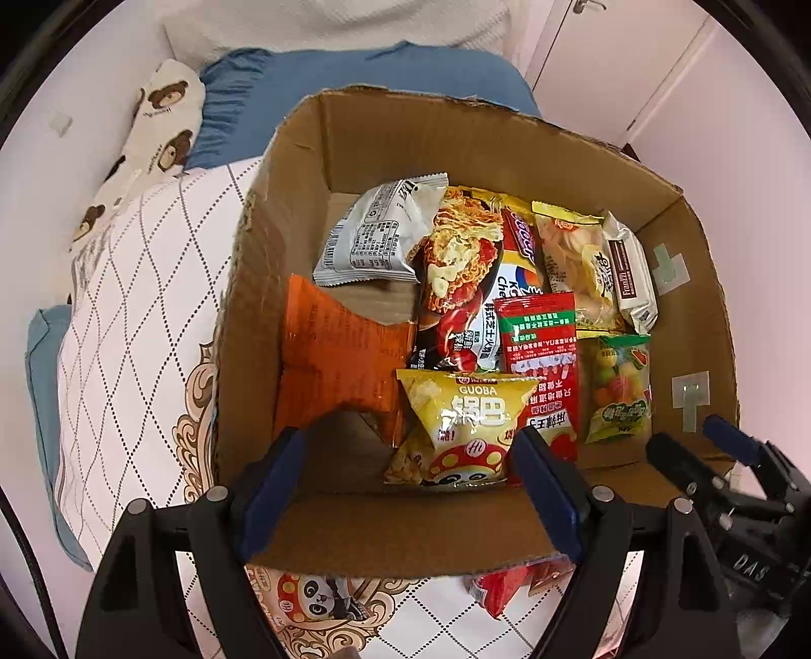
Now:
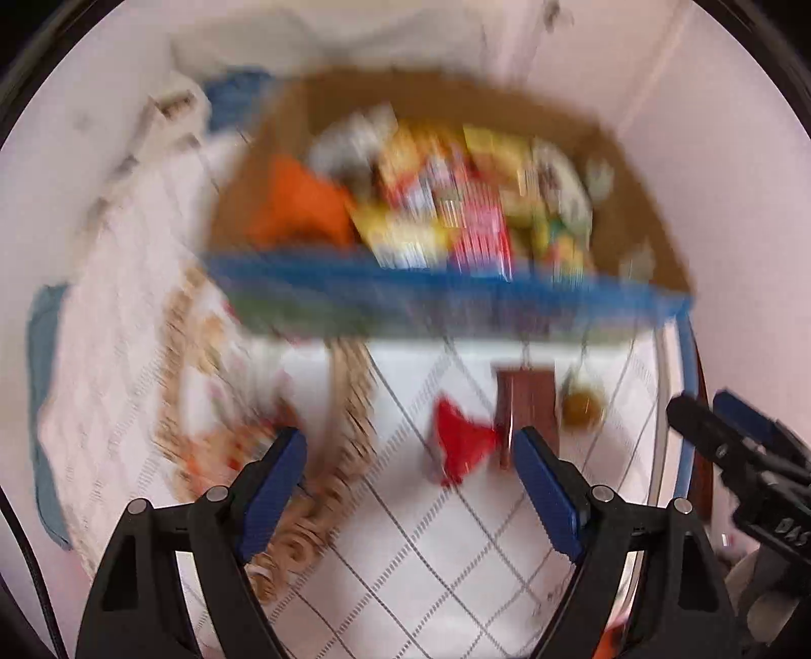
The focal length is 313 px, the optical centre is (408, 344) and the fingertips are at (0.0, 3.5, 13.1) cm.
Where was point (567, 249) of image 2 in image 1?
[631, 374]
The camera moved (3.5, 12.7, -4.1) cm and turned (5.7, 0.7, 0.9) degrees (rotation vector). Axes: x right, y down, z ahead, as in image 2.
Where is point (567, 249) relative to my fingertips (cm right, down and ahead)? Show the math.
Same point in image 1: (631, 374)
Lens distortion: too large to triangulate
Depth by eye ≈ 24.3 cm
Right of the camera ≈ 14.2 cm
Down from the camera ≈ -8.5 cm
From the fingertips = (right, down, depth) - fingertips = (14.2, -8.5, 24.3) - (0.0, 3.5, 13.1) = (14.2, -12.0, 11.2) cm
If I closed now, would that point be between the fingertips? no
